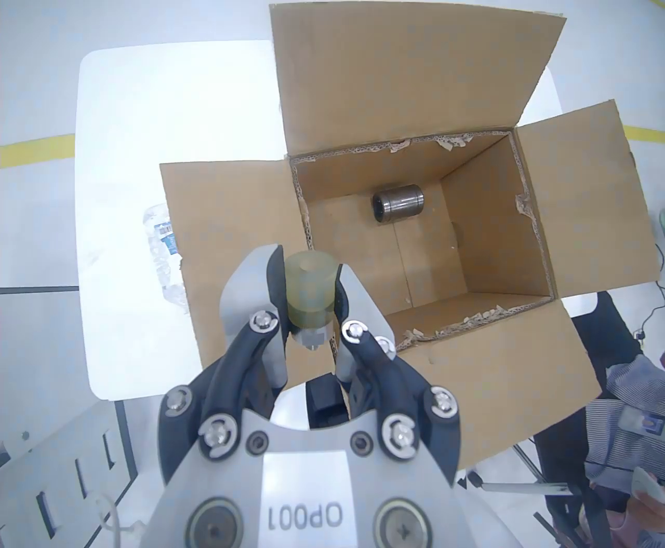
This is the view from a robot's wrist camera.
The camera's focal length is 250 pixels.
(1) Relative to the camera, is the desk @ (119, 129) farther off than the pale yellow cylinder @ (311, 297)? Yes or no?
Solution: Yes
